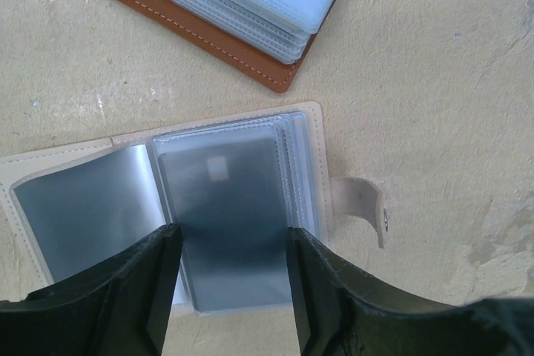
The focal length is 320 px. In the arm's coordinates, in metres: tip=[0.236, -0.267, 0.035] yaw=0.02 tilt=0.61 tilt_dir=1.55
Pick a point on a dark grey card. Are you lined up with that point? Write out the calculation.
Dark grey card: pixel (228, 201)
Where the gripper would land if it went straight down: (233, 229)
Offset right in the picture ≈ -0.003 m
Offset up in the picture ≈ 0.014 m
Picture right, in the arm's axes = (cos(yaw), sin(yaw)) = (cos(0.02), sin(0.02)) = (1.000, 0.020)
Picture up, in the arm's axes = (-sin(yaw), cos(yaw)) = (-0.020, 1.000)
Move = offset right · picture right + offset up · picture up = -0.003 · (1.000, 0.020) + 0.014 · (-0.020, 1.000) = (-0.003, 0.014) m
New position = tip + move = (0.236, -0.267) + (-0.003, 0.014) = (0.233, -0.253) m
Length of the move = √((-0.003)² + 0.014²) = 0.014 m
Lined up (within 0.02 m)? 0.014 < 0.02, so yes
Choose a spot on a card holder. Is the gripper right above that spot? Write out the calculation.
Card holder: pixel (6, 169)
Where the gripper would land if it went straight down: (233, 229)
Offset right in the picture ≈ -0.117 m
Offset up in the picture ≈ 0.024 m
Picture right, in the arm's axes = (cos(yaw), sin(yaw)) = (cos(0.02), sin(0.02)) = (1.000, 0.020)
Picture up, in the arm's axes = (-sin(yaw), cos(yaw)) = (-0.020, 1.000)
Move = offset right · picture right + offset up · picture up = -0.117 · (1.000, 0.020) + 0.024 · (-0.020, 1.000) = (-0.117, 0.022) m
New position = tip + move = (0.236, -0.267) + (-0.117, 0.022) = (0.119, -0.245) m
Length of the move = √((-0.117)² + 0.022²) = 0.119 m
Lined up (within 0.02 m)? 0.119 ≥ 0.02, so no
